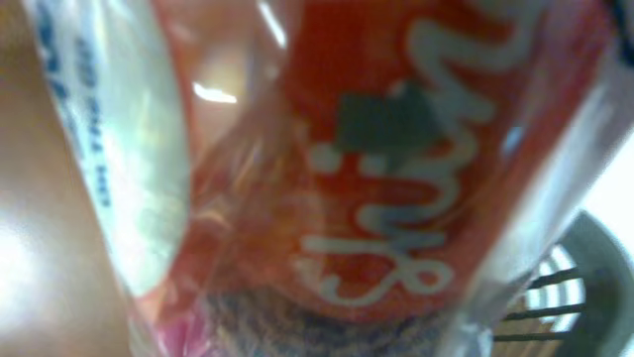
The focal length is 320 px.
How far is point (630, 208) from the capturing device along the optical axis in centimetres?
35.3
